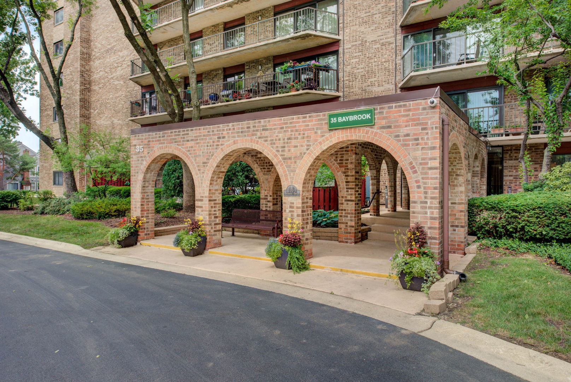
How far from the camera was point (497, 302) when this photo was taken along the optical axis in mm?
5078

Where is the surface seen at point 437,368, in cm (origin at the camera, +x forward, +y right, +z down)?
(348, 165, 193)

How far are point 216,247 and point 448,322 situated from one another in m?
6.87

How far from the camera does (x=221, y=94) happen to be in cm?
1786

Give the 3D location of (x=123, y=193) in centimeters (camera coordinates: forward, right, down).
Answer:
(2091, -1058, 15)

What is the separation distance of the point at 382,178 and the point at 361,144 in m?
8.09

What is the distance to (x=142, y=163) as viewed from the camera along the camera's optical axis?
1092cm

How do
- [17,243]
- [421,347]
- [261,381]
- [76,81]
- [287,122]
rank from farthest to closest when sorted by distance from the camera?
[76,81] → [17,243] → [287,122] → [421,347] → [261,381]

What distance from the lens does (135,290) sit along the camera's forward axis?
626 cm

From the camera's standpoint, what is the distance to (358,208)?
10.2m

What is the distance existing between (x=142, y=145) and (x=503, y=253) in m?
11.2

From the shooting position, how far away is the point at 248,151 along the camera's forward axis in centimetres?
1295

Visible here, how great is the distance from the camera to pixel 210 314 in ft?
16.3

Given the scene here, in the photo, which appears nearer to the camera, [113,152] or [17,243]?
[17,243]

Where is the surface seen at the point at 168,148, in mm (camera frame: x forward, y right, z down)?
(10297, -3757, -1359)

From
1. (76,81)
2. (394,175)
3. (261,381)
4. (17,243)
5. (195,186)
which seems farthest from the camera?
(76,81)

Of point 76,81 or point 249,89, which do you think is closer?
point 249,89

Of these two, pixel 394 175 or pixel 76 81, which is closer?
pixel 394 175

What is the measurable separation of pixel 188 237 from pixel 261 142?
3.44 metres

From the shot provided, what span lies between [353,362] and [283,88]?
46.2 feet

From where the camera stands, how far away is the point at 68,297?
5.84m

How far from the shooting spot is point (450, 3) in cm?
1295

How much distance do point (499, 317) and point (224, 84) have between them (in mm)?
17745
